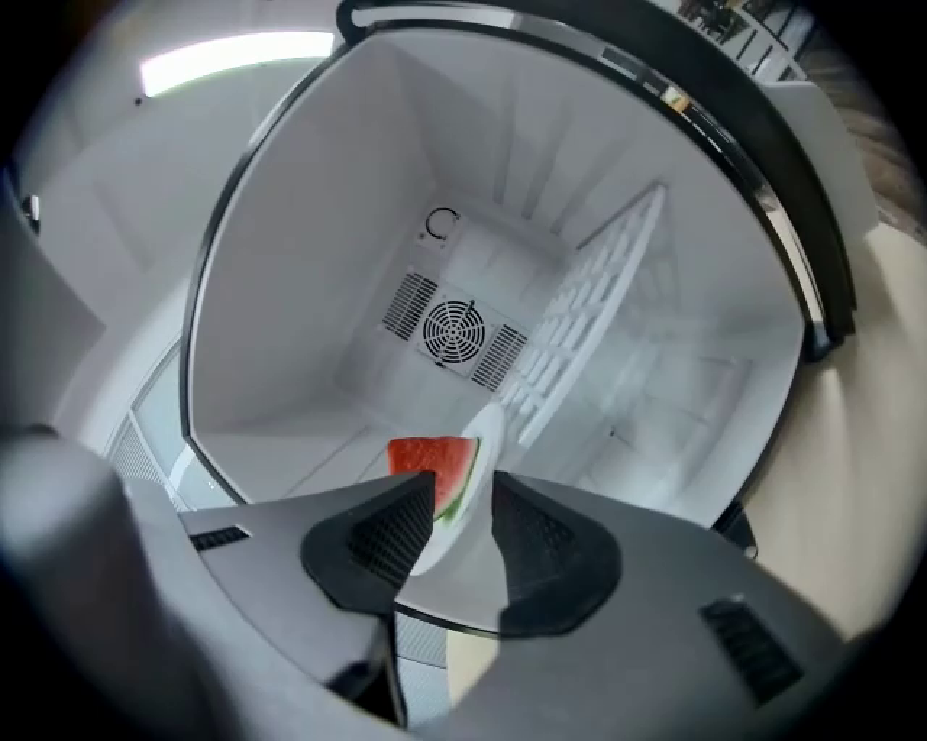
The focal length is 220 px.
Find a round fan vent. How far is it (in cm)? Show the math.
Location: (455, 330)
Endpoints: (454, 301), (454, 363)
Span in the image = 363 − 301 = 62 px
Actual span ≈ 8.4 cm
Depth = focal length × actual span / span in the image = 220 × 8.4 / 62 = 29.8 cm
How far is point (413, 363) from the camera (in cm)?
30.4
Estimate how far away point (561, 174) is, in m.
0.144
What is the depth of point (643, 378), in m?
0.247
